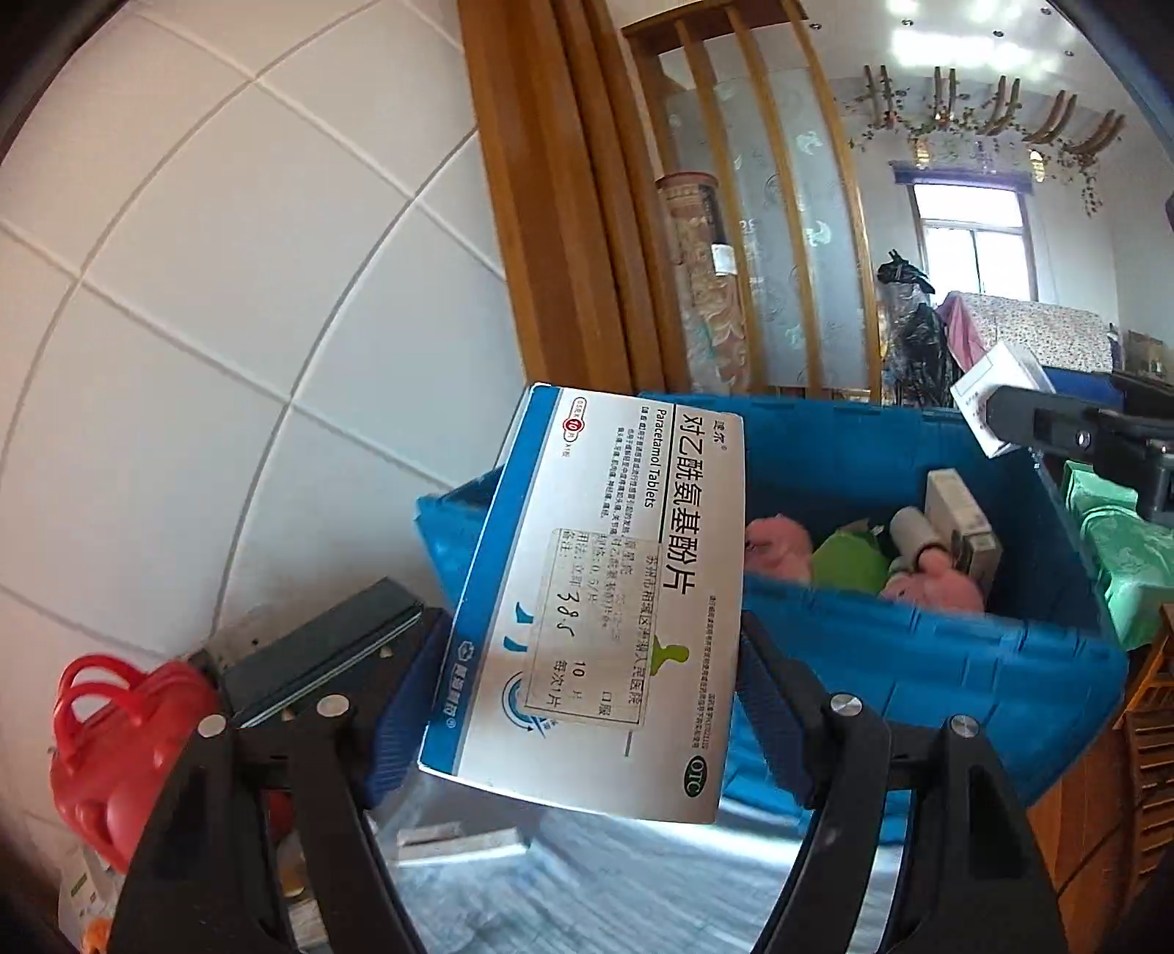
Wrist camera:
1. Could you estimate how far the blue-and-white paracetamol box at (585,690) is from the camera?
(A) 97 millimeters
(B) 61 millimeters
(A)
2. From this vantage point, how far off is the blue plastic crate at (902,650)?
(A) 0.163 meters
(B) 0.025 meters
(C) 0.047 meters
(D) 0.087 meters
(A)
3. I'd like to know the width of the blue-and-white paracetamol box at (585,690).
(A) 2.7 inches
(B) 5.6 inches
(A)
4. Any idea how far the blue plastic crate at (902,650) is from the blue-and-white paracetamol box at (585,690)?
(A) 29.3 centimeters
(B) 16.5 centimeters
(B)
